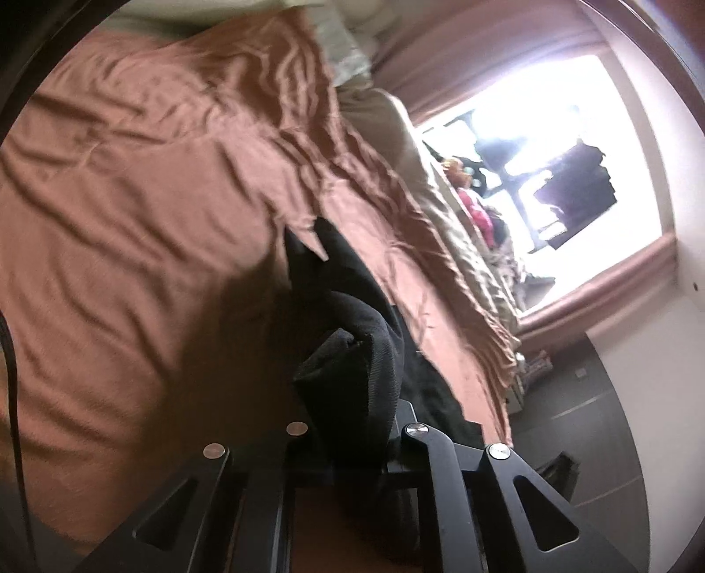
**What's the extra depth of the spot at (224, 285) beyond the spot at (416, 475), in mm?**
171 mm

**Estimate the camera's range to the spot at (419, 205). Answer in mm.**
1001 mm

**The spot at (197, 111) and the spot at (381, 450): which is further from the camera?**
The spot at (197, 111)

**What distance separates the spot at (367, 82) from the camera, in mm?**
824 mm

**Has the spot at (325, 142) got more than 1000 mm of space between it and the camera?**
No

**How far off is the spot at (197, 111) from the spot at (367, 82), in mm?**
843 mm

